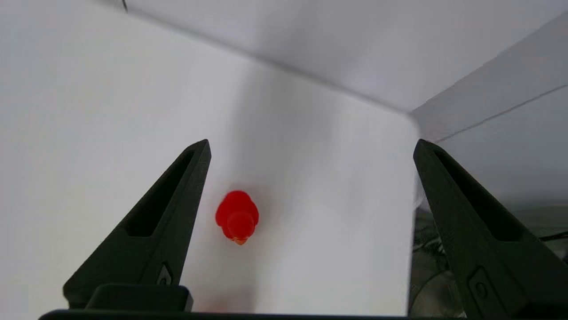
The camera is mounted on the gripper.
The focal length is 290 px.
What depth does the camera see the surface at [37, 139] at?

It's about 0.287 m away.

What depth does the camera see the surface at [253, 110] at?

It's about 0.368 m away.

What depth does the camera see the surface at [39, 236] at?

It's about 0.261 m away.

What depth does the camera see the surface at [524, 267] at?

It's about 0.073 m away.

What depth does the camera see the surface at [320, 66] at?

It's about 0.374 m away.

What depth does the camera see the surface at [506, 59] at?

It's about 0.490 m away.

